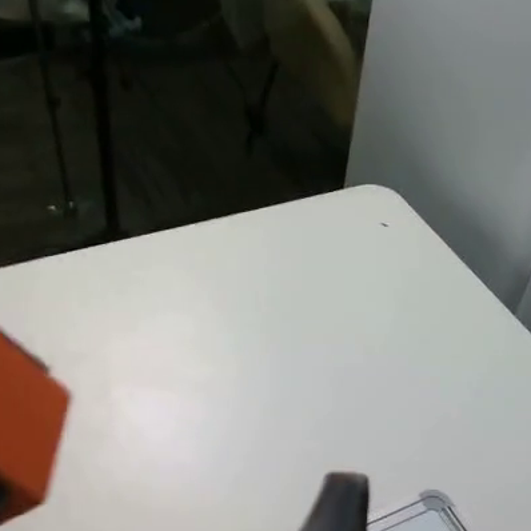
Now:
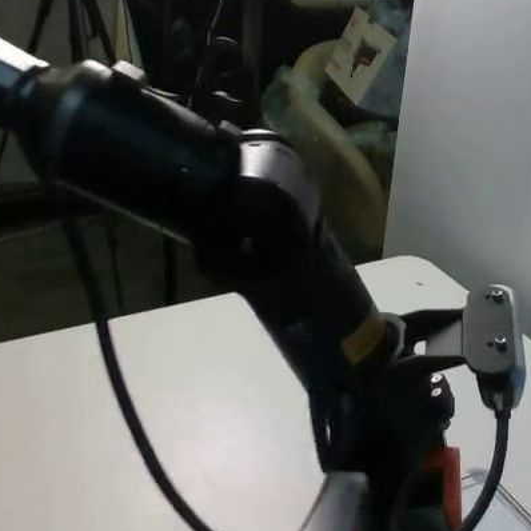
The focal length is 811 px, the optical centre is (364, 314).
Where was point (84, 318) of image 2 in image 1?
[23, 181]
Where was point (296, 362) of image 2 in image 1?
moved
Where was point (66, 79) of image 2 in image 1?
moved
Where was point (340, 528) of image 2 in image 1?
on the gripper
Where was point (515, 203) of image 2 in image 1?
[502, 137]
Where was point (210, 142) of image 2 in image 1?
moved
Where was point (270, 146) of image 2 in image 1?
moved
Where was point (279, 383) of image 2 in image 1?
[210, 362]
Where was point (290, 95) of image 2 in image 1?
out of view
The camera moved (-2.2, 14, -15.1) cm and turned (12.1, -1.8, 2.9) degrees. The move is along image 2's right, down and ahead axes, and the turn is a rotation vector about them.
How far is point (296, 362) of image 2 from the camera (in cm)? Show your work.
Match in image 1: it moved, so can't triangulate
Depth by eye ~ 39.4 cm
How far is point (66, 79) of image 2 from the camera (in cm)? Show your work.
Match in image 1: it moved, so can't triangulate
Depth by eye ~ 32.8 cm
